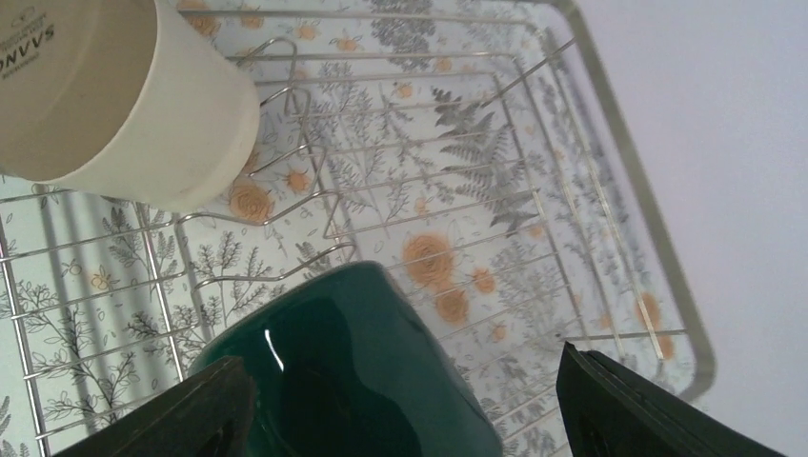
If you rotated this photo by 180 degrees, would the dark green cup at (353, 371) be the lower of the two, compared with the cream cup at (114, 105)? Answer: No.
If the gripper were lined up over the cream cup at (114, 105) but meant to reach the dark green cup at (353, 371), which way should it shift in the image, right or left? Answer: Right.
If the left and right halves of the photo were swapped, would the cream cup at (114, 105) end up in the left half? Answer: No.
